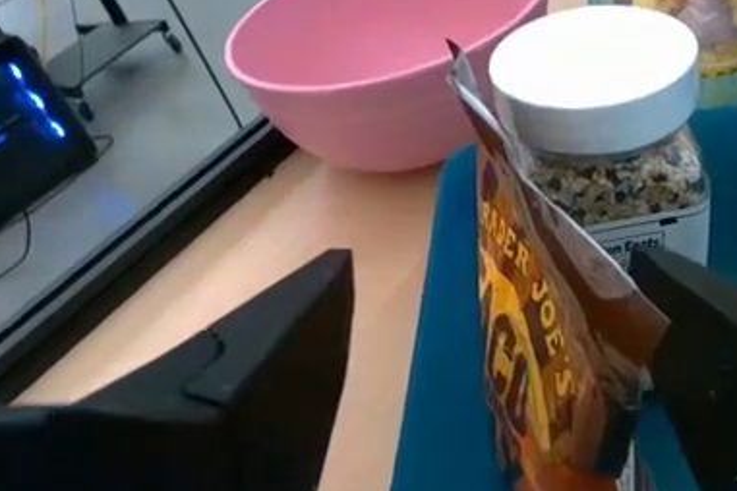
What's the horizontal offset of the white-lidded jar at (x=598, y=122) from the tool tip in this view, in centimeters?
2.2 cm to the right.
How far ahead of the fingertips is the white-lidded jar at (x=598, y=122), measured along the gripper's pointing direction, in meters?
Approximately 0.019 m.
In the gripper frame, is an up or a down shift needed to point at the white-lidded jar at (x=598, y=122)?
Up.
